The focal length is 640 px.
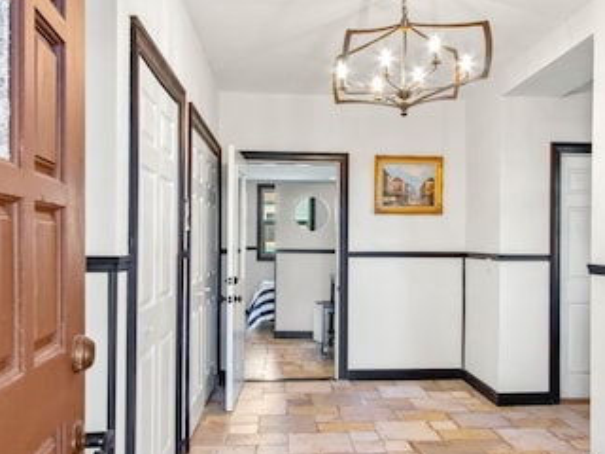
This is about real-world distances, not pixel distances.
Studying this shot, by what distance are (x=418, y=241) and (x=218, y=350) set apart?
1972mm

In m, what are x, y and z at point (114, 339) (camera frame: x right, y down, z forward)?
(-0.65, 0.39, 2.27)

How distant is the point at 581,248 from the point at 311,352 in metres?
3.22

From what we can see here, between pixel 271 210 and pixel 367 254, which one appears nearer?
pixel 367 254

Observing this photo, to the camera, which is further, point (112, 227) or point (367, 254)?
point (367, 254)

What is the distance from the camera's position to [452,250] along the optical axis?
5608 mm

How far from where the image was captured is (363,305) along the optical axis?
5.59 m

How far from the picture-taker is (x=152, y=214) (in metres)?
2.76

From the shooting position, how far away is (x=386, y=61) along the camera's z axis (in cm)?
306

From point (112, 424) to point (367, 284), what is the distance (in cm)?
356

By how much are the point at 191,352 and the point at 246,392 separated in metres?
1.45

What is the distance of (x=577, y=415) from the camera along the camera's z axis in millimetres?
4522

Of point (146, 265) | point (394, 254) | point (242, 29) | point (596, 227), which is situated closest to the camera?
point (146, 265)

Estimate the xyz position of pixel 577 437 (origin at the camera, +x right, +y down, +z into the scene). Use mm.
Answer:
(1771, 1356, 3978)

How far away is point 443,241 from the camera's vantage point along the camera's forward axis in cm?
561

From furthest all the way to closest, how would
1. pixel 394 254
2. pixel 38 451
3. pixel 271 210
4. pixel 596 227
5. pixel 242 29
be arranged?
pixel 271 210 > pixel 394 254 > pixel 242 29 > pixel 596 227 > pixel 38 451

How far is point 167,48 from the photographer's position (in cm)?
309

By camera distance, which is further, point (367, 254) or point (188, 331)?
point (367, 254)

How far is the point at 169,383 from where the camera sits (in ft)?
10.4

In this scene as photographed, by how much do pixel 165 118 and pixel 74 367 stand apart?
79.4 inches

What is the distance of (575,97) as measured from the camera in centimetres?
478

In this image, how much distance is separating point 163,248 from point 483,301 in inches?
119

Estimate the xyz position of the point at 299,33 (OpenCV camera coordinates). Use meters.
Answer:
(-0.01, -1.21, 4.02)
